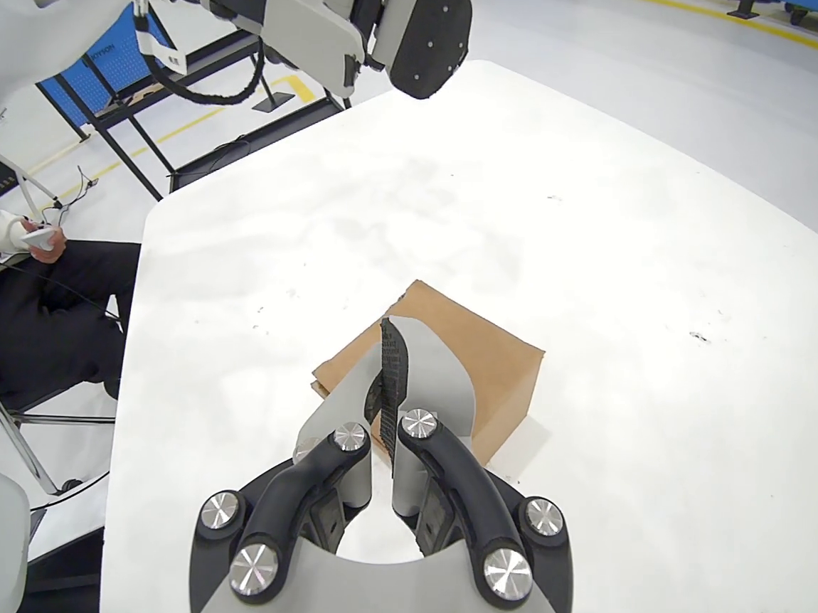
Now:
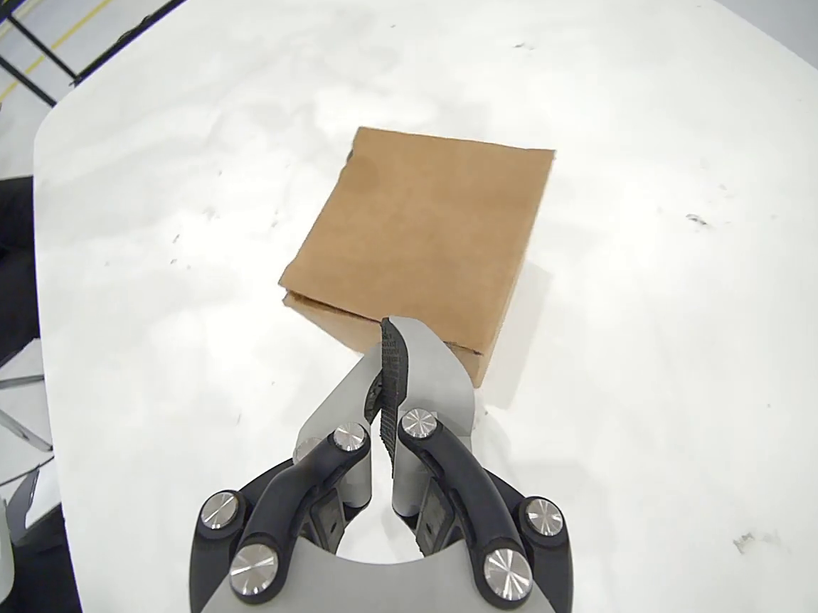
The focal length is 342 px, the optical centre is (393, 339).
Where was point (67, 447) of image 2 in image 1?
[124, 473]
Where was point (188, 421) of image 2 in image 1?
[242, 463]
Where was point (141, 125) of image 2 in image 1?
[244, 221]
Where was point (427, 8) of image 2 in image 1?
[478, 165]
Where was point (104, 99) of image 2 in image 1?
[215, 196]
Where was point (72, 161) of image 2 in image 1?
[180, 239]
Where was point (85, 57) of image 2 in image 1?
[185, 157]
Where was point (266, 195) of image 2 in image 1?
[339, 285]
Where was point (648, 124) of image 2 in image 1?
[649, 261]
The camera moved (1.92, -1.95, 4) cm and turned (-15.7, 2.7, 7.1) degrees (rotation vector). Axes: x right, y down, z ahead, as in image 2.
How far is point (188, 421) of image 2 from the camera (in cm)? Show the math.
In image 1: (242, 463)
Lens distortion: small
Without the rotation = (242, 463) rotated by (15.7, -2.7, -7.1) degrees = (243, 383)
Parallax in x = 243 - 188 = 55 px
Pixels from centre = 243 - 393 = -150 px
Depth = (focal length * move right - pixels from centre * move ahead) / parallax = (342 * 1.92 - (-150) * 4) / 55 = (656.64 - (-600)) / 55 = 1256.64 / 55 = 22.8 cm
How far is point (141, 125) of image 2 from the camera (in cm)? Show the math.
In image 1: (244, 221)
Lens distortion: too large to triangulate
Depth by eye ~ 33.3 cm
